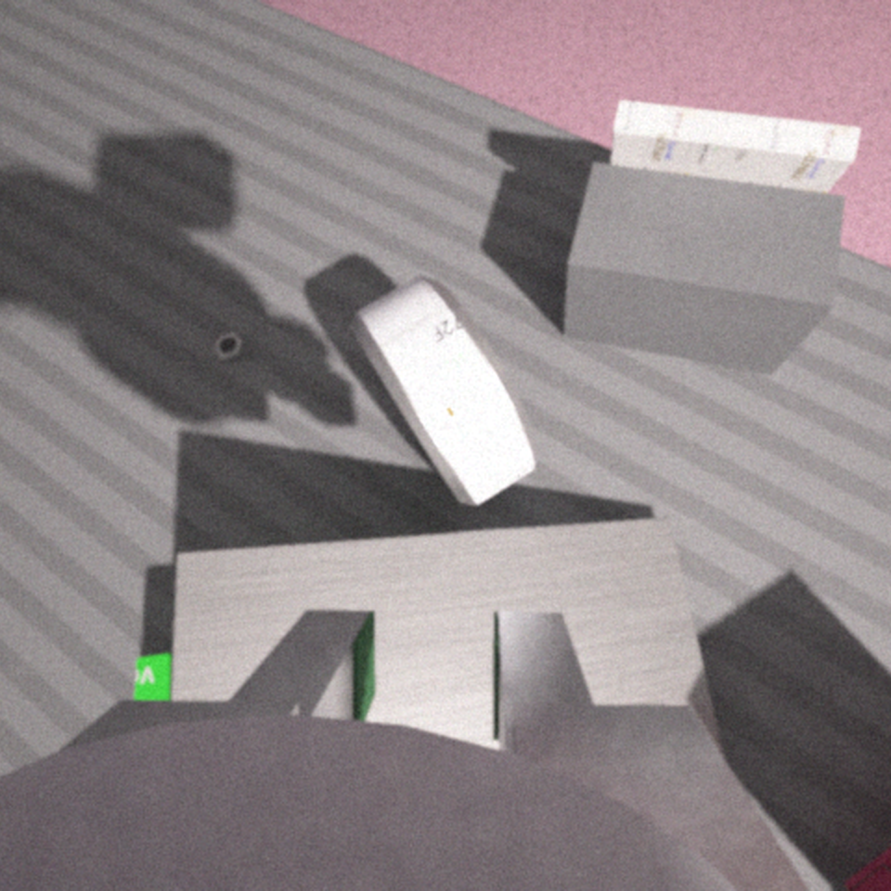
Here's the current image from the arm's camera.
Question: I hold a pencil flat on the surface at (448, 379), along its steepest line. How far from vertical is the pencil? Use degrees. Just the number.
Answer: 70

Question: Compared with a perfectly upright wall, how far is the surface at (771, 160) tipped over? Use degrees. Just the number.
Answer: 11

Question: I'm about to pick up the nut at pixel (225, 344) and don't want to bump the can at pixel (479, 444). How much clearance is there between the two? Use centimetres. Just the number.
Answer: 8.1

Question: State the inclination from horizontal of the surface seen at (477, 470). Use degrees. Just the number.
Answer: 65

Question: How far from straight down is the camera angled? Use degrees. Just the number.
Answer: 20

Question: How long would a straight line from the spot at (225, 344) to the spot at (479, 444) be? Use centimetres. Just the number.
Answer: 16.9

